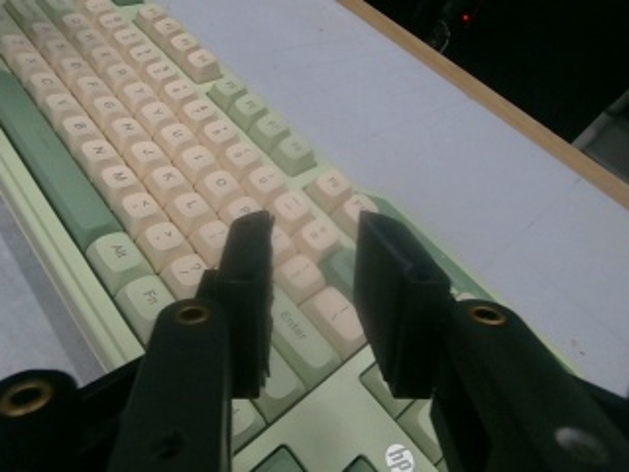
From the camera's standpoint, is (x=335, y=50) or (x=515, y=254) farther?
(x=335, y=50)

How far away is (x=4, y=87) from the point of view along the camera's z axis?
194 mm

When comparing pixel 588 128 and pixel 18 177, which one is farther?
pixel 588 128

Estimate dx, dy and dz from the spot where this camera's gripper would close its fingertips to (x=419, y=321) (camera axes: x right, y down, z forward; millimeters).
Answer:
(19, 9, -35)

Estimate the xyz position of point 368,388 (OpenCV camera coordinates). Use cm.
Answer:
(2.0, 5.6, 16.0)

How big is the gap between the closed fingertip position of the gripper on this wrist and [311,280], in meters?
0.063

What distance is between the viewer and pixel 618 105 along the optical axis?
139.2 centimetres

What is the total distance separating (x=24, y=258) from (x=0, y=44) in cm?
12.7

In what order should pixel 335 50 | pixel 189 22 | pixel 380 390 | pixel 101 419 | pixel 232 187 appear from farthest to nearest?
pixel 335 50, pixel 189 22, pixel 232 187, pixel 380 390, pixel 101 419

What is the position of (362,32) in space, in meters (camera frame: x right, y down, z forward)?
(0.049, -0.209, 0.443)

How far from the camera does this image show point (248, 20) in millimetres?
383

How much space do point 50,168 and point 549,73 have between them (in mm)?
1762

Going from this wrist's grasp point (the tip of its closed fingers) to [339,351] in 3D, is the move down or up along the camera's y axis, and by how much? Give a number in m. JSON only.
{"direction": "down", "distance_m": 0.037}

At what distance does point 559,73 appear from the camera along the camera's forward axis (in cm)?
153.5

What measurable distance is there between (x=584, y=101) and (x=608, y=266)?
143.4cm

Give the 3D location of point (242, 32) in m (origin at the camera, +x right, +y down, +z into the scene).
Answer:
(-0.062, -0.176, 0.365)

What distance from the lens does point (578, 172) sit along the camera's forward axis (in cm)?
40.9

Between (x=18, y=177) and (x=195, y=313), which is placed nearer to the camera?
(x=195, y=313)

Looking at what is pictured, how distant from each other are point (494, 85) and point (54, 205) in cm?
188.2

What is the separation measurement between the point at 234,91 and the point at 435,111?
20.8cm

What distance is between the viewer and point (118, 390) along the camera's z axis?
0.067m

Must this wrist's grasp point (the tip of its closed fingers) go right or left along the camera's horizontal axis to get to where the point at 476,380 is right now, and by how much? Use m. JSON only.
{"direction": "right", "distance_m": 0.023}

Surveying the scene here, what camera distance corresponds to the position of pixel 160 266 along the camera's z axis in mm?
161

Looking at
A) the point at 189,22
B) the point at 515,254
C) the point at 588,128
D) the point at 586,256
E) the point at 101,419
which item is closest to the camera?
the point at 101,419

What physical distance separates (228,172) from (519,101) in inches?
68.49

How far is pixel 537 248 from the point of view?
296mm

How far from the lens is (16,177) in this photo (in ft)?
0.565
